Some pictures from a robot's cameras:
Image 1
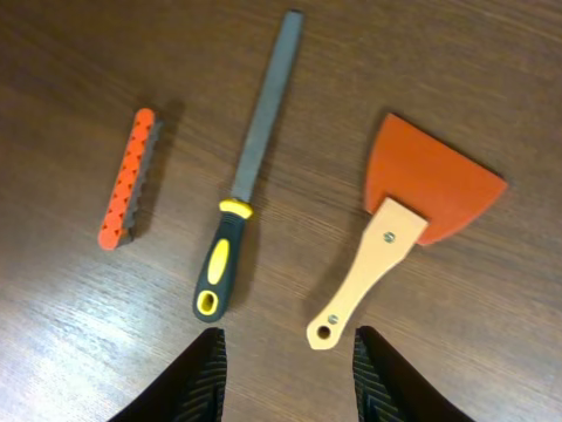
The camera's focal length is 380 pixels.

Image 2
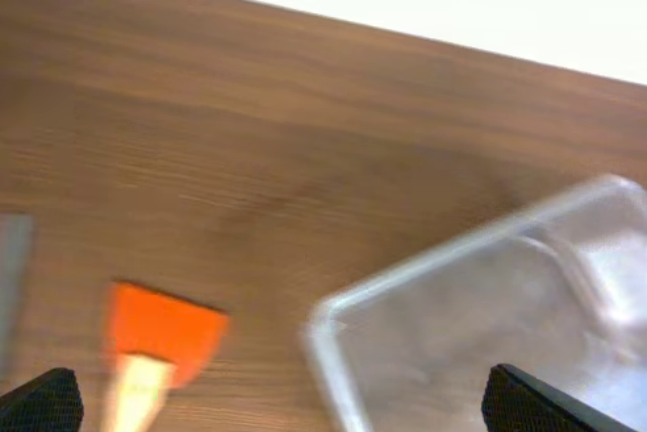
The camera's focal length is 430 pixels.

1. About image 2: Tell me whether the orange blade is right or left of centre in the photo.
Left
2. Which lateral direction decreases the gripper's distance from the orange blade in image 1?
Right
